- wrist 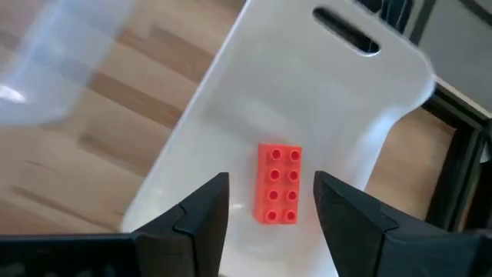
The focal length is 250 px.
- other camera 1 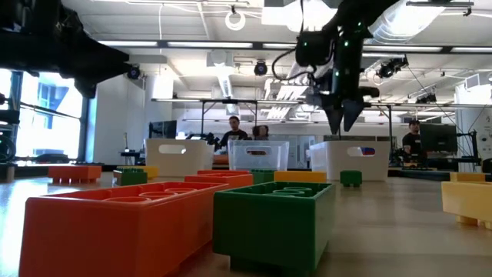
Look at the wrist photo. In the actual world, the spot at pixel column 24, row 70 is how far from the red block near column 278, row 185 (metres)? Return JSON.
{"answer_m": 0.210}
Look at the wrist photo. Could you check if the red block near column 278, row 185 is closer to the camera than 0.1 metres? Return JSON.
{"answer": false}
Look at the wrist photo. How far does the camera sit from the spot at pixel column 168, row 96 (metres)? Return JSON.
{"answer_m": 0.207}
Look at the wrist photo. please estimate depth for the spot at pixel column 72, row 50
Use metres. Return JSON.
{"answer_m": 0.191}
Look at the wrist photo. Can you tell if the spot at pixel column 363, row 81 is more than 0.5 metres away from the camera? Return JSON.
{"answer": false}
